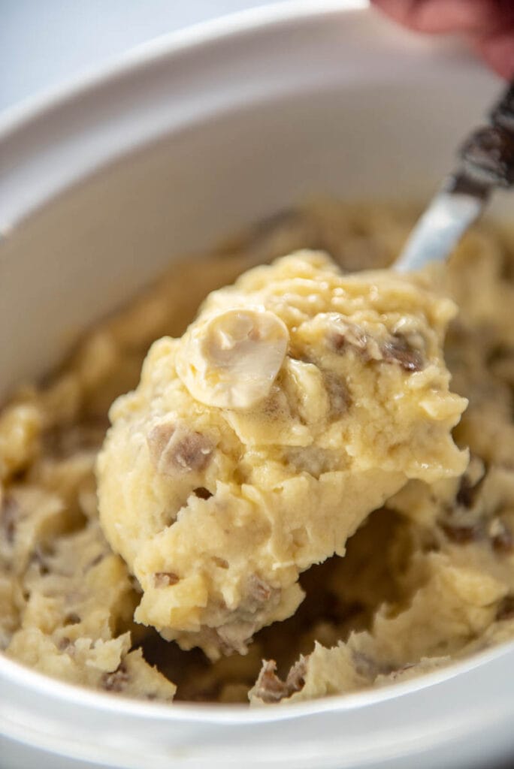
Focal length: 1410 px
Operator: between the spot at (196,490) and the spot at (178,262) which is further from camera
[A] the spot at (196,490) [B] the spot at (178,262)
Robot: [B]
Operator: What distance is the lump of potato seen at (272,442) from the camera at?
[A] 30.3 centimetres [B] 61.2 centimetres
Robot: [A]
Operator: what is distance of the spot at (60,578) to the camera
[A] 33.0 centimetres [B] 94.8 centimetres [C] 47.0 centimetres [D] 66.7 centimetres
Robot: [A]
